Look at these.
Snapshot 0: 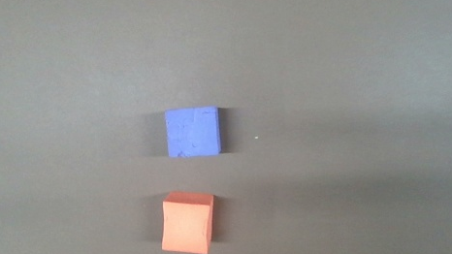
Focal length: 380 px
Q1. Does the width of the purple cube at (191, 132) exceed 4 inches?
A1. no

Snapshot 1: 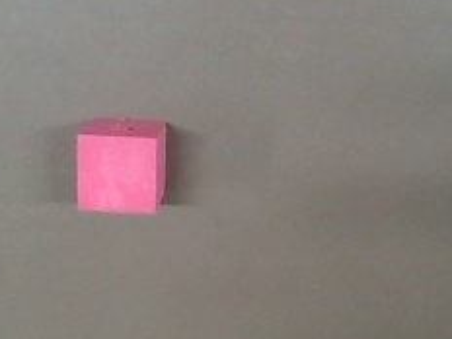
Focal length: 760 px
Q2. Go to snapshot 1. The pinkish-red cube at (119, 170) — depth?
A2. 22.1 inches

